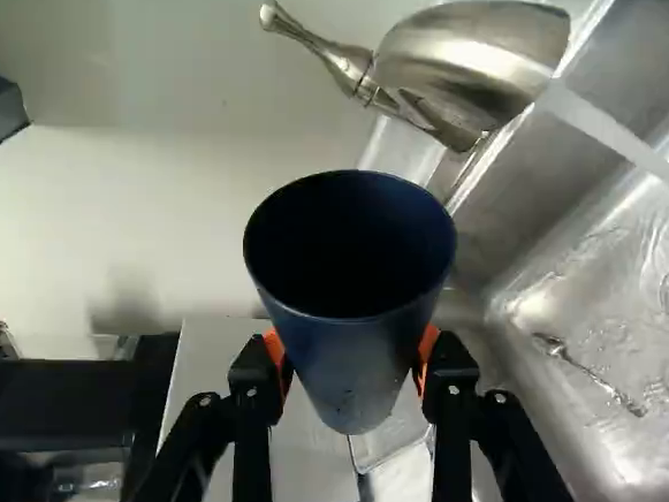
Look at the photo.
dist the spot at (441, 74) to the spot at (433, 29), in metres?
0.020 metres
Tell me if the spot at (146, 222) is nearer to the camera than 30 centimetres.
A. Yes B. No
B
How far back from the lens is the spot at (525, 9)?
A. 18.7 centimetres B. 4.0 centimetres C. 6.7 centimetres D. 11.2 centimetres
D
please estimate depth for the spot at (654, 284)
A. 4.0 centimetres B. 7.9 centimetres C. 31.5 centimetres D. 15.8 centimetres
C
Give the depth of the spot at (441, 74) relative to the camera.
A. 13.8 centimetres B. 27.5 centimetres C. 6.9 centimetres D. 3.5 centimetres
A
